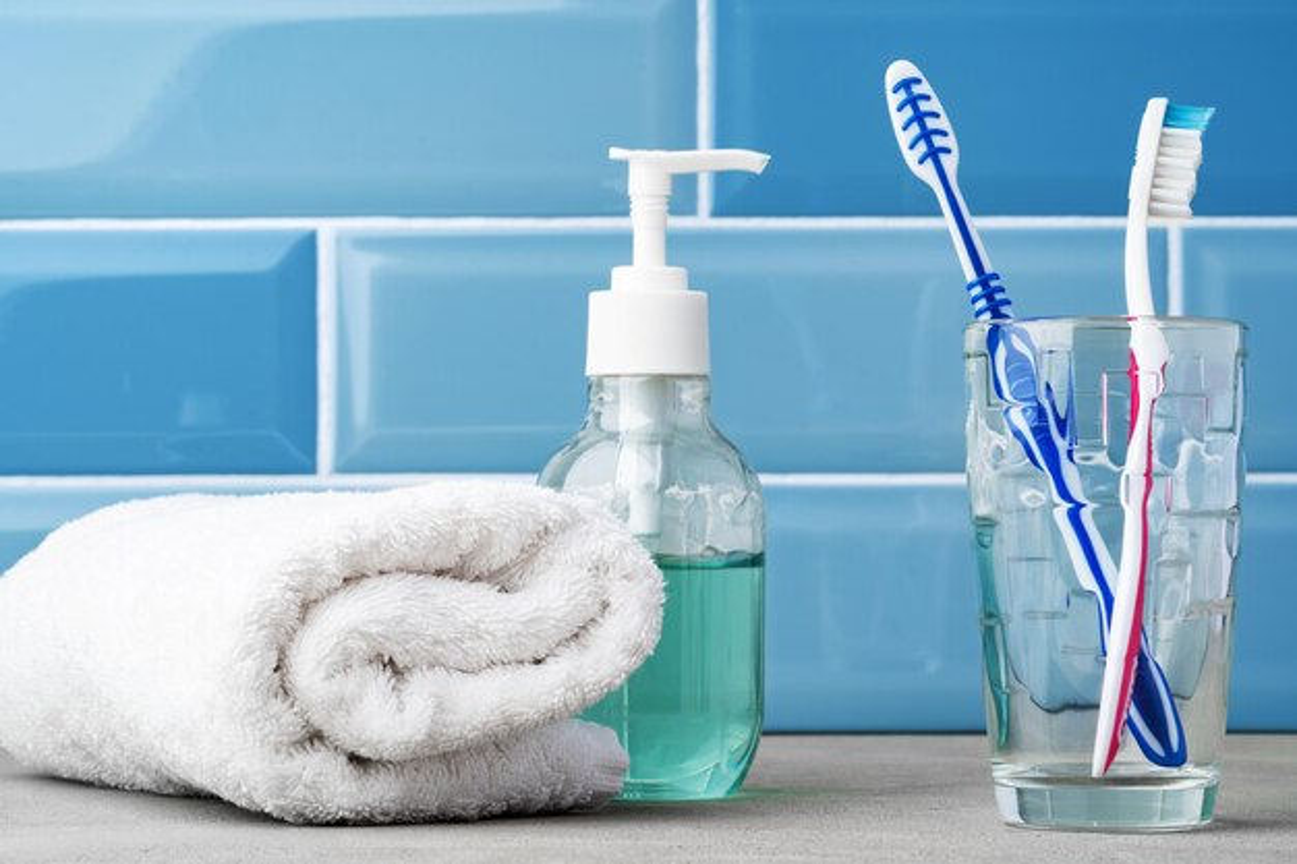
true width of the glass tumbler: 61 millimetres
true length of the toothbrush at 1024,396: 183 millimetres
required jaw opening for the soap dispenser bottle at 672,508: 58 millimetres
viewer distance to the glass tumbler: 755 millimetres
